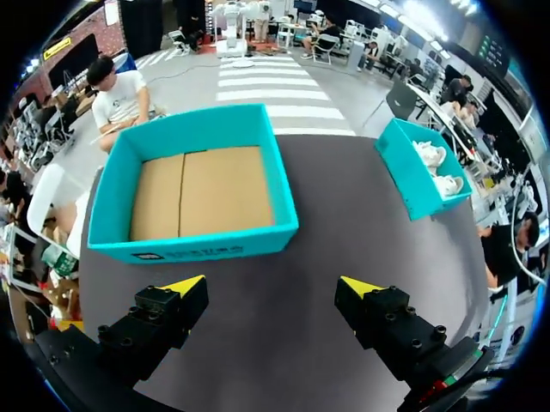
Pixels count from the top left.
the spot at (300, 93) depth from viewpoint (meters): 2.03
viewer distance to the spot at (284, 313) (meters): 0.32
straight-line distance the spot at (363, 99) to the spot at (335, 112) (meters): 0.97
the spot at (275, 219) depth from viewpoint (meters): 0.37
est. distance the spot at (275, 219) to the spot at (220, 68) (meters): 3.26
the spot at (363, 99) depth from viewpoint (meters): 2.26
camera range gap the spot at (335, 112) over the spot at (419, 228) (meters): 1.48
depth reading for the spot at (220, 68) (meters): 2.31
